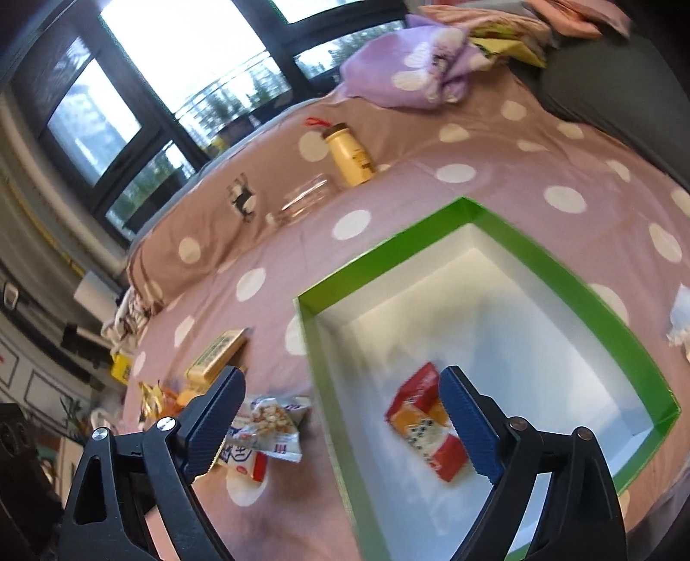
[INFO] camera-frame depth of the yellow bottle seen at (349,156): 48 centimeters
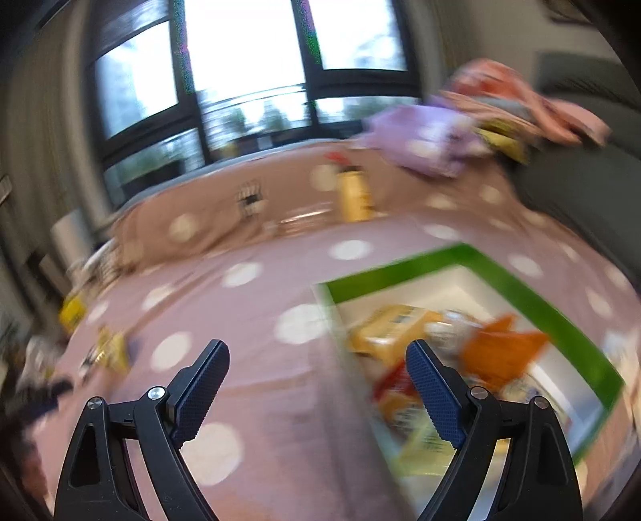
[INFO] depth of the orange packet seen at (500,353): 13 centimeters
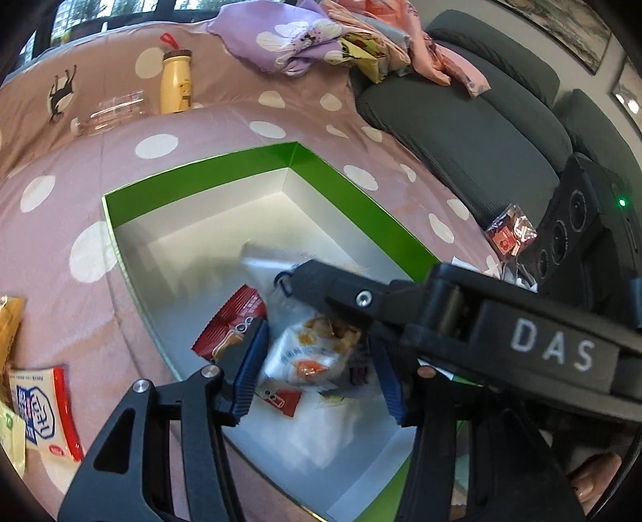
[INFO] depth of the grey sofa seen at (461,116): 52 centimeters
